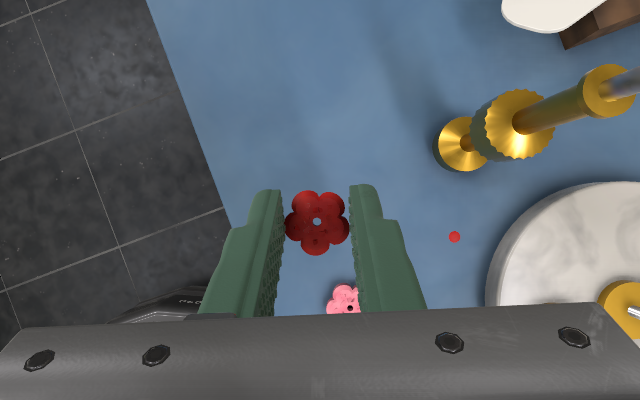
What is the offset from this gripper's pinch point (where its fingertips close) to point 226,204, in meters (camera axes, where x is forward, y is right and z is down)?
(0.077, -0.054, -0.001)

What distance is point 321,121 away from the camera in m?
0.238

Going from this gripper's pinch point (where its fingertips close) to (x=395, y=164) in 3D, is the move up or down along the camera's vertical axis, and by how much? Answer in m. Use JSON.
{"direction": "up", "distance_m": 0.024}

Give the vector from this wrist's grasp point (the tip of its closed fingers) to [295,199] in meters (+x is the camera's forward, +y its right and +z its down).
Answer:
(-0.002, -0.008, -0.004)

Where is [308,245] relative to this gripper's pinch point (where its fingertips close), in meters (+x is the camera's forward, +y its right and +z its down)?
(-0.002, -0.003, 0.015)

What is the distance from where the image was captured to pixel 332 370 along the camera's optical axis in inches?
2.55

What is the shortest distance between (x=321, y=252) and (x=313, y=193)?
24mm

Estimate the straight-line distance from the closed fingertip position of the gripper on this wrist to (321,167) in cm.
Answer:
7.8

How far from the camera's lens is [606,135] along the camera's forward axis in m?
0.233

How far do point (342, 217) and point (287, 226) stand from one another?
22 mm

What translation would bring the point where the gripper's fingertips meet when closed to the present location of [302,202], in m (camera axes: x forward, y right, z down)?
(-0.003, -0.006, -0.002)

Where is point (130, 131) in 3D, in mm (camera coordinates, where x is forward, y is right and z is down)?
(1051, -494, -179)

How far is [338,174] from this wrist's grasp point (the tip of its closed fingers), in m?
0.078

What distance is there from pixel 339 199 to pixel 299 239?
0.075ft

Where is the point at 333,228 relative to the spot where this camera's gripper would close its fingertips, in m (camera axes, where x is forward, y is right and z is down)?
(-0.003, 0.007, 0.008)

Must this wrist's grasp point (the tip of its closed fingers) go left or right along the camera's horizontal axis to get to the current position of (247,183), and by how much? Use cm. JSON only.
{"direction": "left", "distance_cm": 4.2}

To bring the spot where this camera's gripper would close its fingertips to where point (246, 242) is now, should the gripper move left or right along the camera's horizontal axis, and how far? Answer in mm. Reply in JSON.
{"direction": "left", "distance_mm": 21}

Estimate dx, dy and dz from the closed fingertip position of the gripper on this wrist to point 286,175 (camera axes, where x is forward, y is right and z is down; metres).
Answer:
(0.075, -0.018, -0.018)

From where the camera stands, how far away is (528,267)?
8.59 inches

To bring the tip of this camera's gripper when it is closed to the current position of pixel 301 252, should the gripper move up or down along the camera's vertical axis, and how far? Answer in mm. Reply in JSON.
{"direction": "down", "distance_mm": 28}
